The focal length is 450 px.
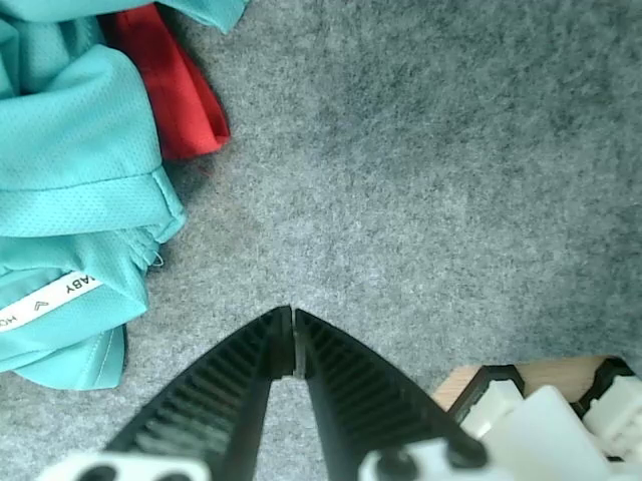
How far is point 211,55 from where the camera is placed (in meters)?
0.163

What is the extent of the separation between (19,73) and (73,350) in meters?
0.116

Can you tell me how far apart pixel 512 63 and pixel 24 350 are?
21.9 centimetres

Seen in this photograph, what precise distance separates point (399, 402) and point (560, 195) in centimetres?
12.9

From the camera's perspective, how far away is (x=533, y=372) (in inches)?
8.23

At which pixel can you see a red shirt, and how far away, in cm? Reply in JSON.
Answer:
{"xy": [165, 84], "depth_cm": 15.5}

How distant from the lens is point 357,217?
18.3 cm

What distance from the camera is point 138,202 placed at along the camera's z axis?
14.2 centimetres

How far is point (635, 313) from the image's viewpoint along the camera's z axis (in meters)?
0.195

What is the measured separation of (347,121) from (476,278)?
0.276 feet

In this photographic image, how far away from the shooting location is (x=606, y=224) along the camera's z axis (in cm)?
18.1

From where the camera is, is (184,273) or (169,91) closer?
(169,91)

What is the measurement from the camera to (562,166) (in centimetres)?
17.3

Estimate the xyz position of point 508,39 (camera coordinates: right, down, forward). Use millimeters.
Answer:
(65, -70, 158)

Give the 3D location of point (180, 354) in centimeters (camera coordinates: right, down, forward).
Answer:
(-6.6, 5.3, 21.3)

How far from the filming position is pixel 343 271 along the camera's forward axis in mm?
191

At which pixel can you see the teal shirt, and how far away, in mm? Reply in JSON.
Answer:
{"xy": [70, 180], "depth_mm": 136}

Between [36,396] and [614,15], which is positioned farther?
[36,396]

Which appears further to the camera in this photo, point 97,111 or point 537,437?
point 537,437
